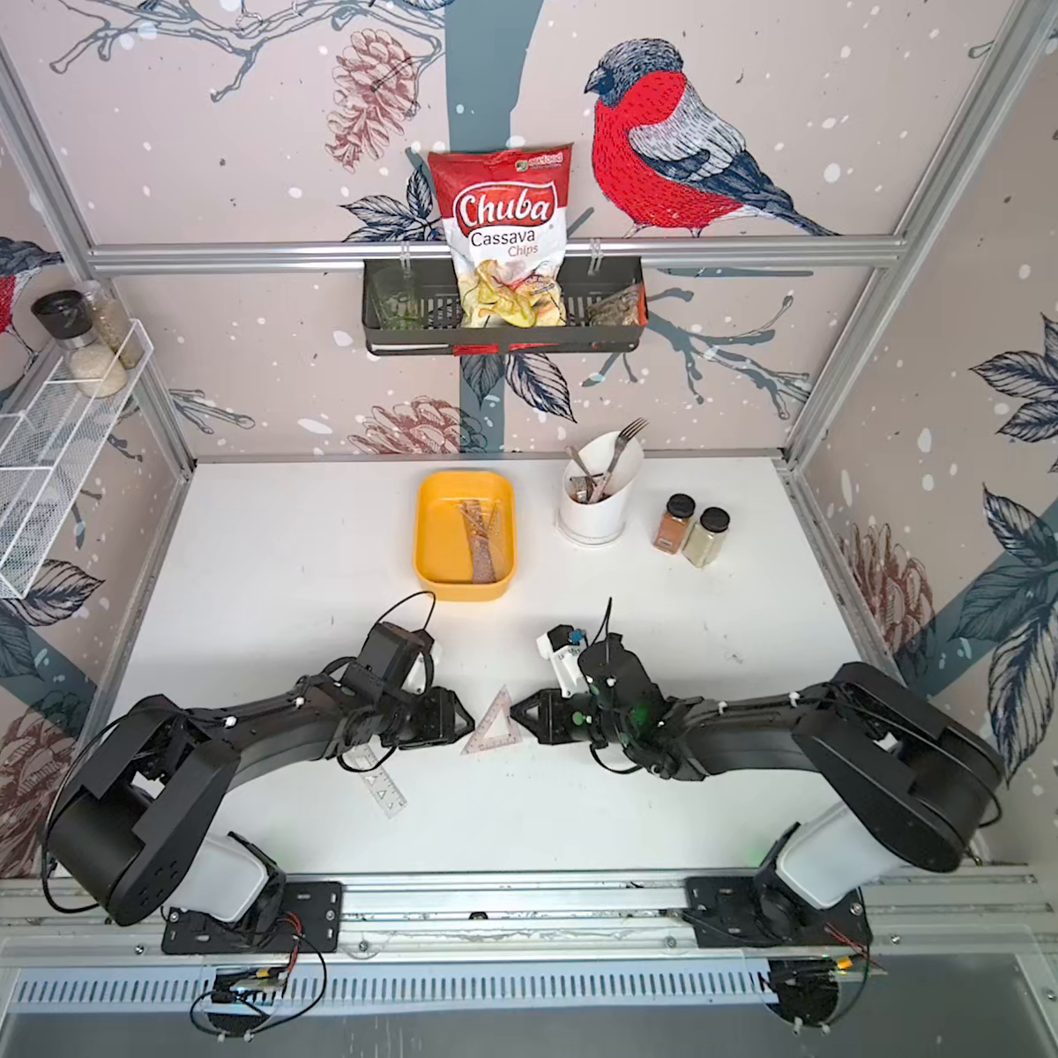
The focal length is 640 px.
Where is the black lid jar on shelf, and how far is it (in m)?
(68, 315), 0.788 m
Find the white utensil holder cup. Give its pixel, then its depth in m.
(598, 481), 1.070 m
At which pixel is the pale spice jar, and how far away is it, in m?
(702, 547), 1.036 m
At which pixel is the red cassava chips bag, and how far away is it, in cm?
(504, 211), 81.7 cm
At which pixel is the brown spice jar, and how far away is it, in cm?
(675, 521), 103.3 cm
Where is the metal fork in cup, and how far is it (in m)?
(626, 434), 1.019 m
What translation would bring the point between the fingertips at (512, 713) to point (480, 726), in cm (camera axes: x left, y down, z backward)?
4.4, 2.1, -0.8
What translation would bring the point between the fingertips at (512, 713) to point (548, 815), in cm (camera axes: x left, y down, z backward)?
-4.1, 11.2, 6.2
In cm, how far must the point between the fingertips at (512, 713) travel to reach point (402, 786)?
17.5
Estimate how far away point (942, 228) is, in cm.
89.5
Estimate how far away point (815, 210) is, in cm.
92.6
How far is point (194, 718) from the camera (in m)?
0.499
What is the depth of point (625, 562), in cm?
106.5
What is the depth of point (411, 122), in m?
0.845
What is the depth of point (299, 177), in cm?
88.9
